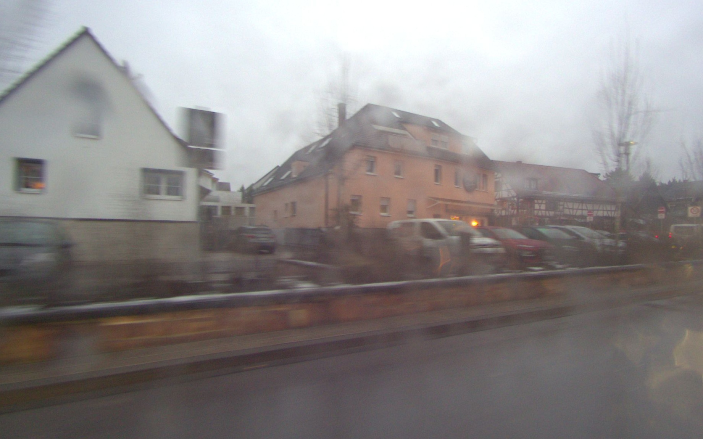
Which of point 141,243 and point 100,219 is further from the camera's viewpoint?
point 100,219

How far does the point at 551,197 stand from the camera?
1674 inches

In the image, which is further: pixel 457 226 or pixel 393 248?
pixel 457 226

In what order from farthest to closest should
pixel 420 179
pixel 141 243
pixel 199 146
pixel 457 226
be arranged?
1. pixel 420 179
2. pixel 457 226
3. pixel 199 146
4. pixel 141 243

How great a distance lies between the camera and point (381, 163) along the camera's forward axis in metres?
25.8

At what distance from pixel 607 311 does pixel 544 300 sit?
1055mm

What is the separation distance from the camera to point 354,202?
22.5m

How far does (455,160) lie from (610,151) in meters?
18.8

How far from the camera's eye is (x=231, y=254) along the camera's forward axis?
5.18 m

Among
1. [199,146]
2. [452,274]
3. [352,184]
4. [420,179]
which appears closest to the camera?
[199,146]

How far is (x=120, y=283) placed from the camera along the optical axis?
4566 mm

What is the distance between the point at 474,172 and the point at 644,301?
2532cm

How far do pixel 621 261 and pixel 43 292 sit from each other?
1215 cm

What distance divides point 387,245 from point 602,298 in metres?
4.71

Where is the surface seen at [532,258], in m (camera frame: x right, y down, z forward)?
(4.68, 0.96, 9.63)

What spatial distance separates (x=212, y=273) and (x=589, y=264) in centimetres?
864

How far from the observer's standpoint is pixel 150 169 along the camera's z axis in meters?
17.1

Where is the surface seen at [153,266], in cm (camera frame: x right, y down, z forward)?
(-256, 58, 488)

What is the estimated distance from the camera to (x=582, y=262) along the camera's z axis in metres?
9.23

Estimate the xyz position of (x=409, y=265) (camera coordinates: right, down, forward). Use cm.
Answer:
(116, 87, 743)

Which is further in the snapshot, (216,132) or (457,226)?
(457,226)

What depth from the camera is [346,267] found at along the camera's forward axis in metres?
6.39

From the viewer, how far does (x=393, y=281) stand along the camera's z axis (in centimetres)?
604
